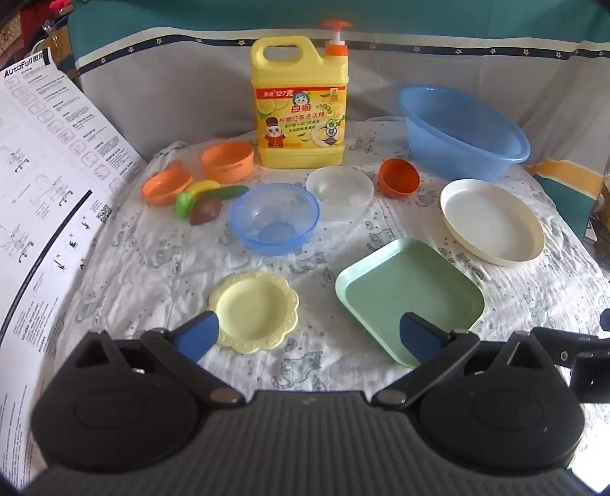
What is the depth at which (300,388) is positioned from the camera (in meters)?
0.231

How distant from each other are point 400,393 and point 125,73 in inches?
29.04

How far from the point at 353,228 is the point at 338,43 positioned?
0.280 m

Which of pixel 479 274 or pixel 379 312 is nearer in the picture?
pixel 379 312

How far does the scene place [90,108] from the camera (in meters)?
0.475

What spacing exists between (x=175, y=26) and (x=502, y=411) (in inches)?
27.64

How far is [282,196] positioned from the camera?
369 millimetres

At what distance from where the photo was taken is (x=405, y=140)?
519 millimetres

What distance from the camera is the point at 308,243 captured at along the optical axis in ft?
1.160

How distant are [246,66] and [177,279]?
1.408ft

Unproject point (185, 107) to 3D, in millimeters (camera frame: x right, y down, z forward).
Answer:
(-269, -305, 532)

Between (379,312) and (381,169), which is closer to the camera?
(379,312)

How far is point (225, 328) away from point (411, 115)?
417mm

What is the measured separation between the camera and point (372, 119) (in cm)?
54.7

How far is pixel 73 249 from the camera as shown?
0.354m

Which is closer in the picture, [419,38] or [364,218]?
[364,218]

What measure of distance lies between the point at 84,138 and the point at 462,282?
736 mm

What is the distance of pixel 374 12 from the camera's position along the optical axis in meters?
0.390

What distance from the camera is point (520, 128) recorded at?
0.502 meters

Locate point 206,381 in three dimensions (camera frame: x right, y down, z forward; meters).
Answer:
(-0.027, 0.036, 0.066)

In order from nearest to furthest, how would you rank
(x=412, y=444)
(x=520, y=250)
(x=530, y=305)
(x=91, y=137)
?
(x=412, y=444)
(x=530, y=305)
(x=520, y=250)
(x=91, y=137)

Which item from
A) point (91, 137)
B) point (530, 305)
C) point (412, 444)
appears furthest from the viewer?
point (91, 137)

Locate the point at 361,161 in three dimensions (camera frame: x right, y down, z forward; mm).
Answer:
(96, -148, 483)
